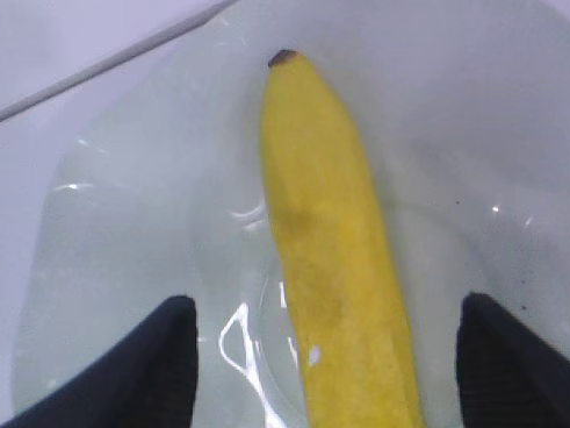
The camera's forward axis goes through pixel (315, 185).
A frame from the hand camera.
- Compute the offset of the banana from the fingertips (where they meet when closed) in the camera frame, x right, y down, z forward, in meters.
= (0.010, 0.020, 0.055)
